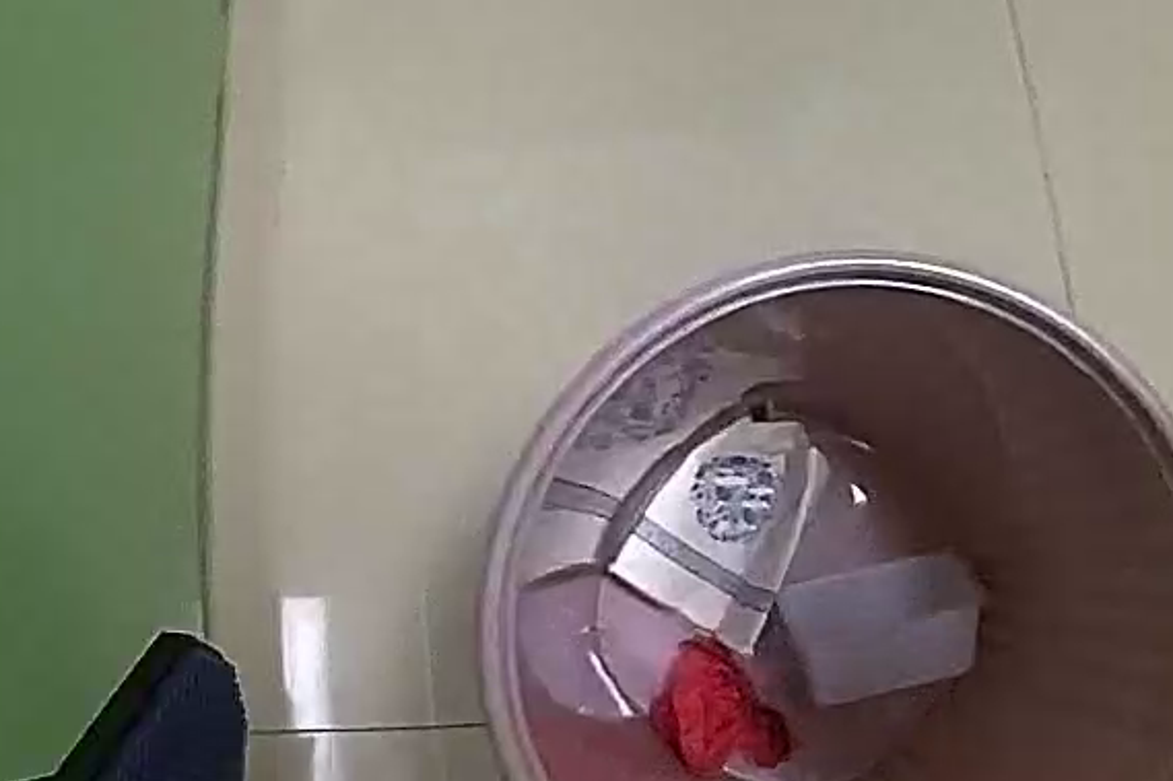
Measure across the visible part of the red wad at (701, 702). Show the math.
Actual size ≈ 5.4 cm
Edge pixels: (672, 662), (749, 767)
Size in the image = √((749 - 672)² + (767 - 662)²) = 130 px
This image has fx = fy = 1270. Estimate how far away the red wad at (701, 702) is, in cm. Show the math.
Distance = focal length × actual size / size in the image = 1270 × 5.4 / 130 = 52.8 cm
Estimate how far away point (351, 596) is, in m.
0.586
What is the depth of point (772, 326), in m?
0.384
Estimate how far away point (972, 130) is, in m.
0.717
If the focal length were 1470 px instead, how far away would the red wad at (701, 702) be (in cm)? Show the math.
Distance = focal length × actual size / size in the image = 1470 × 5.4 / 130 = 61.1 cm
